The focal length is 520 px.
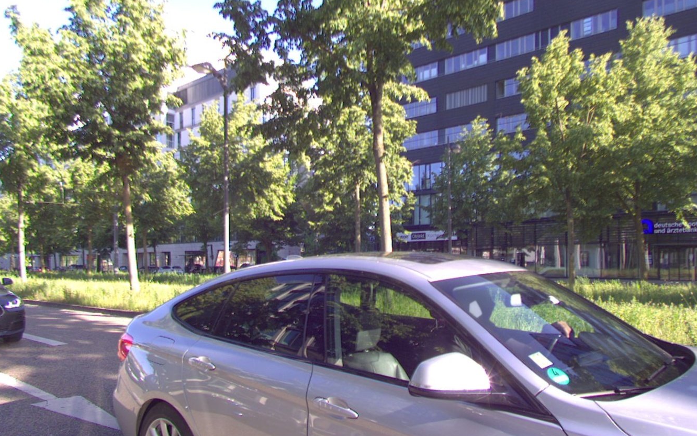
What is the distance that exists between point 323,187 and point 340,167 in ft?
10.2

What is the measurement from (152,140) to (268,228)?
29.5m

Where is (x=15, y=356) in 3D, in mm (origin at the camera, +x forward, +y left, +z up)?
(8262, 5384, -2169)

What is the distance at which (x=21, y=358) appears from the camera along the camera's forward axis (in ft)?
26.2

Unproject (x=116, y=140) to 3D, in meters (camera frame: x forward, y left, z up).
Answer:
(15.60, 6.89, 2.23)

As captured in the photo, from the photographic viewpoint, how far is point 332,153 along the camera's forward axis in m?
25.4

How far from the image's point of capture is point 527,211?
64.9 ft

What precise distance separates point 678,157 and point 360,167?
1518 cm

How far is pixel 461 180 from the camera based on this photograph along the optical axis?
1256 inches

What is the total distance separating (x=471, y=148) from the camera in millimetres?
33908

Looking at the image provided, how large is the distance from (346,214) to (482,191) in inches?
363

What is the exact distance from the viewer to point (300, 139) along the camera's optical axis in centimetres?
1173

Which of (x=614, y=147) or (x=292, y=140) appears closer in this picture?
(x=292, y=140)

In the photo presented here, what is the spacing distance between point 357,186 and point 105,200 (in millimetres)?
27082

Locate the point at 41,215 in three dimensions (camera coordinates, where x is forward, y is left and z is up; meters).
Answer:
(49.52, 29.27, 0.19)

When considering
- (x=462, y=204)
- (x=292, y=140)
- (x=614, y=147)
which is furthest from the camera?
(x=462, y=204)

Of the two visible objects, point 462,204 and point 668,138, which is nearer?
point 668,138

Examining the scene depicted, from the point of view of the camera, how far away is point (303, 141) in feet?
38.6

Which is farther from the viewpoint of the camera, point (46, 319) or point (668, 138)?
point (668, 138)

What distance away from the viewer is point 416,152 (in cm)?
5275

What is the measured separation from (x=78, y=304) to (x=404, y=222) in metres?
26.0

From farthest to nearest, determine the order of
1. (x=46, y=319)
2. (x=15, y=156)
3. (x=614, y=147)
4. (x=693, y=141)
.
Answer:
(x=693, y=141) → (x=15, y=156) → (x=614, y=147) → (x=46, y=319)

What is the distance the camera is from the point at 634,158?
17.7 metres
